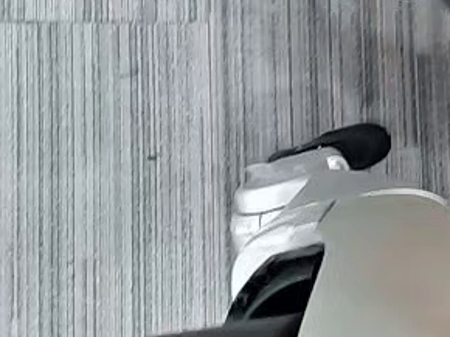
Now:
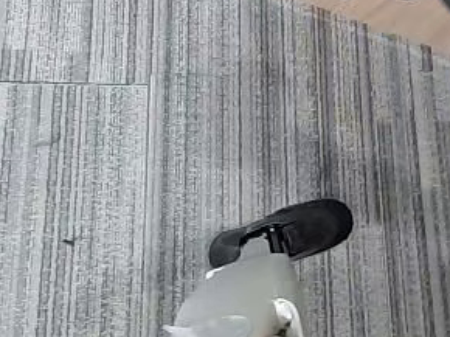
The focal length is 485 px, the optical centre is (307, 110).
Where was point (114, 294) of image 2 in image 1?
[191, 200]
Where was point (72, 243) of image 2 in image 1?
[154, 159]
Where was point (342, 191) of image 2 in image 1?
[382, 117]
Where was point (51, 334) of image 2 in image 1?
[144, 231]
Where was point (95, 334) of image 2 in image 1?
[178, 231]
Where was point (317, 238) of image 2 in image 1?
[359, 156]
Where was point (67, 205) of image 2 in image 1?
[148, 128]
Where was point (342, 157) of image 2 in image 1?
[383, 87]
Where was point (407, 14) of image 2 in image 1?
out of view
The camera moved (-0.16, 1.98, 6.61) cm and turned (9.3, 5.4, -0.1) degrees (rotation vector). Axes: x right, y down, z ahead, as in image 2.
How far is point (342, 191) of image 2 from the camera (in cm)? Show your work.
In image 1: (382, 117)
Lens distortion: small
Without the rotation = (382, 117) rotated by (-9.3, -5.4, 0.1) degrees = (336, 196)
Disparity in x = 336 - 342 = -6 px, too small to triangulate
Depth by eye ≈ 64.5 cm
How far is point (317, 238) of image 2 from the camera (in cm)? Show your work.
In image 1: (359, 156)
Lens distortion: small
Without the rotation = (359, 156) rotated by (-9.3, -5.4, 0.1) degrees = (314, 237)
Disparity in x = 314 - 317 = -3 px, too small to triangulate
Depth by eye ≈ 60.8 cm
